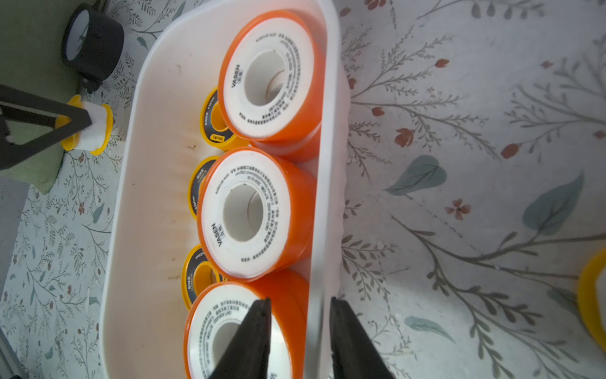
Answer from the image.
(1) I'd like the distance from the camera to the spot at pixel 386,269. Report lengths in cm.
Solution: 14.6 cm
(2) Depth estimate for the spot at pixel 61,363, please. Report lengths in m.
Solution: 0.310 m
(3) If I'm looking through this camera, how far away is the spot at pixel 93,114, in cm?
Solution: 24.1 cm
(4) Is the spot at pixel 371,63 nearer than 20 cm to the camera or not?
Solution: yep
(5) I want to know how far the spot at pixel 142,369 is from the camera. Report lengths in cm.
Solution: 16.4 cm
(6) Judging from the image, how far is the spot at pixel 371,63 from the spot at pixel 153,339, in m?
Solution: 0.251 m
